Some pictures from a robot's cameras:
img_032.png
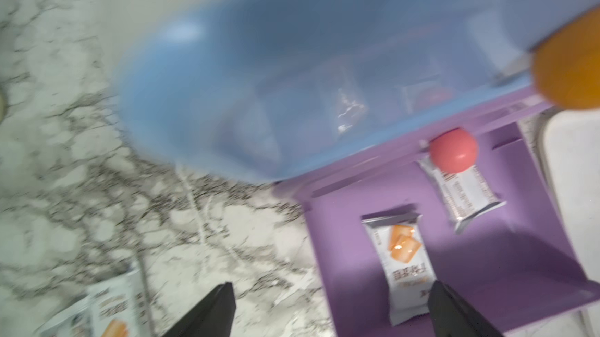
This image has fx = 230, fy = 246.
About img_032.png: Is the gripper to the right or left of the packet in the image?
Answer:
Left.
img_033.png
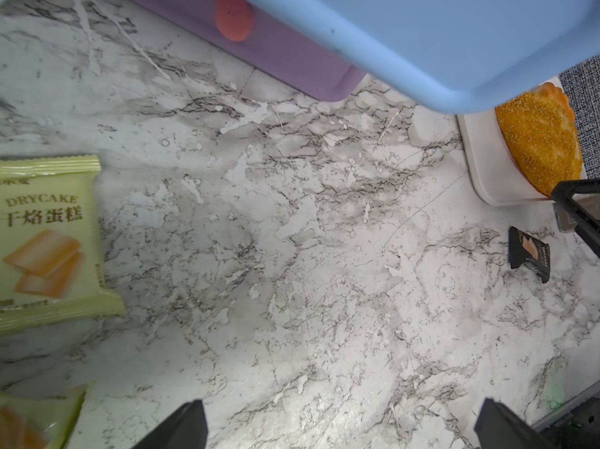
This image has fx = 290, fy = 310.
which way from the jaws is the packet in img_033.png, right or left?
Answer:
Left.
